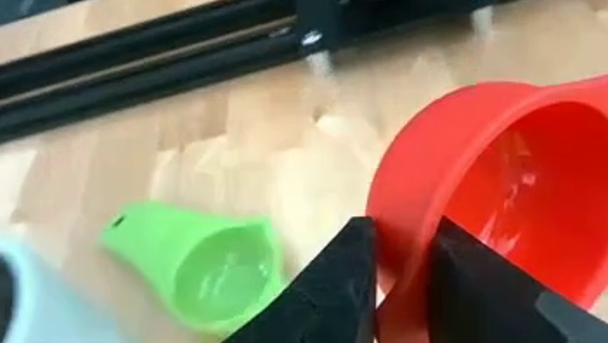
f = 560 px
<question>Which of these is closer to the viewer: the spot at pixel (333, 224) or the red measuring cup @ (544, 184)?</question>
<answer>The red measuring cup @ (544, 184).</answer>
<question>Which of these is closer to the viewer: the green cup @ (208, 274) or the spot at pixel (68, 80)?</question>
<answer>The green cup @ (208, 274).</answer>
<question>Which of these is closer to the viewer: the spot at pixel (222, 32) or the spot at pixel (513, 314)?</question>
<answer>The spot at pixel (513, 314).</answer>
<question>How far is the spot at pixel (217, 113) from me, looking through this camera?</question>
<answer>Approximately 36.5 centimeters.</answer>
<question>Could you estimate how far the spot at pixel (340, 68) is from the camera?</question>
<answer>Approximately 35.7 centimeters.</answer>
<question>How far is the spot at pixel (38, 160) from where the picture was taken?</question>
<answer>Approximately 39.1 centimeters.</answer>
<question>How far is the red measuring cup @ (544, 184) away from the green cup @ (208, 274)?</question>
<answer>Approximately 17.9 centimeters.</answer>
